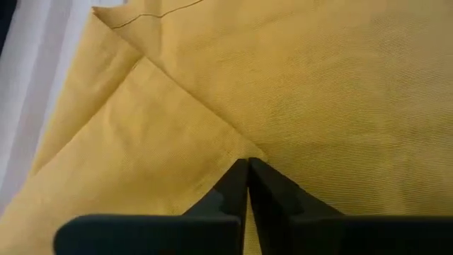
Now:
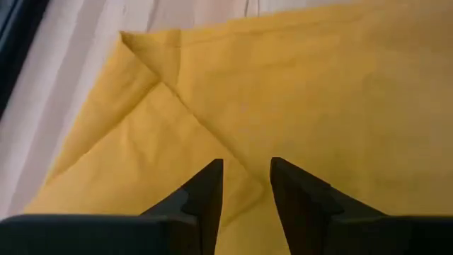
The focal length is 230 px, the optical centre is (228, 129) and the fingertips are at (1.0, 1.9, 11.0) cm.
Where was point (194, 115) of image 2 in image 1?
[182, 87]
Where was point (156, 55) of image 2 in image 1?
[135, 28]
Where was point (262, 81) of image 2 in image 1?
[254, 41]
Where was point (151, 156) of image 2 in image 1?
[139, 138]
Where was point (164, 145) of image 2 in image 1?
[152, 124]
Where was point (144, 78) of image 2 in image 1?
[123, 55]
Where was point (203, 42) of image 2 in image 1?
[185, 7]
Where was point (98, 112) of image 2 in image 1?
[78, 97]
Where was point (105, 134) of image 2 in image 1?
[88, 120]
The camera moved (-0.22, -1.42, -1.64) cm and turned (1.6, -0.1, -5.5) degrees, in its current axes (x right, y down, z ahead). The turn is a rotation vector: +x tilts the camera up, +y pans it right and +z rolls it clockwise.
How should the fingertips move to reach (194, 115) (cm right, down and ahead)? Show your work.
Same point in image 1: (182, 87)
Lens distortion: small
Without the rotation = (182, 87) rotated by (-1.6, 0.1, 5.5) degrees = (187, 89)
Shift in y = 89 − 115 = -26 px
Pixels from centre = 89 − 129 = -40 px
Depth = (focal length × move down − pixels from centre × move ahead) / shift = (230 × (-1.42) − (-40) × (-1.64)) / (-26) = (-326.6 − 65.6) / (-26) = -392.2 / (-26) = 15.1 cm
Right of the camera = (x − centre x) × depth / focal length = (194 − 228) × 15.1 / 230 = -2.2 cm
Down from the camera = (y − centre y) × depth / focal length = (115 − 129) × 15.1 / 230 = -0.9 cm
From the fingertips = (right, down, depth) − fingertips = (-2.2, -0.9, 15.1) − (1.0, 1.9, 11.0) = (-3.2, -2.8, 4.1) cm
Would the fingertips close on that exact spot? no
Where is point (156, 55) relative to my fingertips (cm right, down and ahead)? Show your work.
Same point in image 1: (135, 28)
Lens distortion: small
Without the rotation = (135, 28) rotated by (-1.6, 0.1, 5.5) degrees = (146, 27)
Shift in y = 27 − 55 = -28 px
Pixels from centre = 27 − 129 = -102 px
Depth = (focal length × move down − pixels from centre × move ahead) / shift = (230 × (-1.42) − (-102) × (-1.64)) / (-28) = (-326.6 − 167.28) / (-28) = -493.88 / (-28) = 17.6 cm
Right of the camera = (x − centre x) × depth / focal length = (156 − 228) × 17.6 / 230 = -5.5 cm
Down from the camera = (y − centre y) × depth / focal length = (55 − 129) × 17.6 / 230 = -5.7 cm
From the fingertips = (right, down, depth) − fingertips = (-5.5, -5.7, 17.6) − (1.0, 1.9, 11.0) = (-6.5, -7.6, 6.6) cm
Would the fingertips close on that exact spot? no
